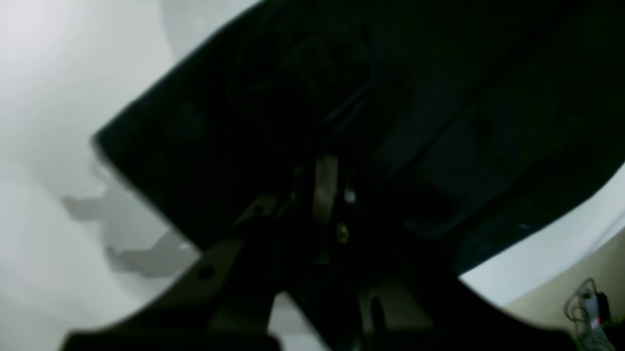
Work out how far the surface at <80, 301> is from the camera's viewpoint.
18.0 cm

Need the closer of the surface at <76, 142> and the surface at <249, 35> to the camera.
the surface at <249, 35>

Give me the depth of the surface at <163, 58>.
12.4 cm

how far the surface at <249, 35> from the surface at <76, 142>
11.0 cm

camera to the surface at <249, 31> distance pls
11.2 cm

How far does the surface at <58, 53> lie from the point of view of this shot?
12.3 cm

